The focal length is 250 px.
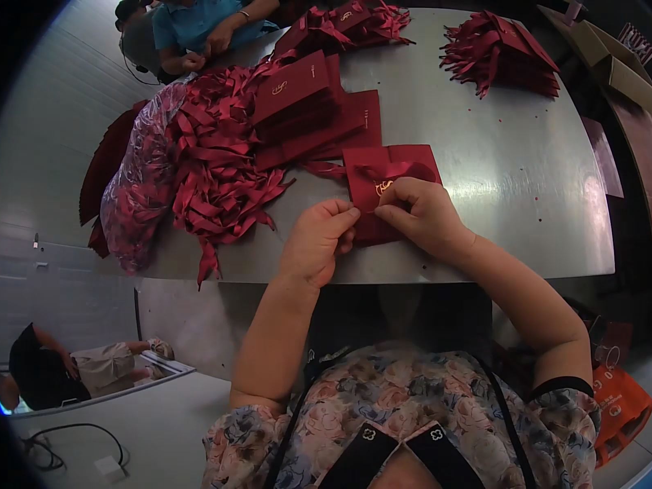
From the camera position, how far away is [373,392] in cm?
27.8

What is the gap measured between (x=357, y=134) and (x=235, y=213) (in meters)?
0.24

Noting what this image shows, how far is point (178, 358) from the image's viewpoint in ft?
4.99

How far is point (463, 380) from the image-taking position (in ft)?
0.84

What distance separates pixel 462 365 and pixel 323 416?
0.672ft

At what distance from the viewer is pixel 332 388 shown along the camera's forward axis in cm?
27.3

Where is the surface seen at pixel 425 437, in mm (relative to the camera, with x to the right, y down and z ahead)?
(94, 192, 180)

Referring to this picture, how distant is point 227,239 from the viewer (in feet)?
1.32

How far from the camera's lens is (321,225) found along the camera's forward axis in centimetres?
28.1

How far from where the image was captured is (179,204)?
413 millimetres

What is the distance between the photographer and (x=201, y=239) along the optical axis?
0.43m

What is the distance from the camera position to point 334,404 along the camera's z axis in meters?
0.24

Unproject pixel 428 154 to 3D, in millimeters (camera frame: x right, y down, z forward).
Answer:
(151, -139, 340)

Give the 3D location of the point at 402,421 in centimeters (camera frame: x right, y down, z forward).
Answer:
(8.1, 19.9, 22.1)
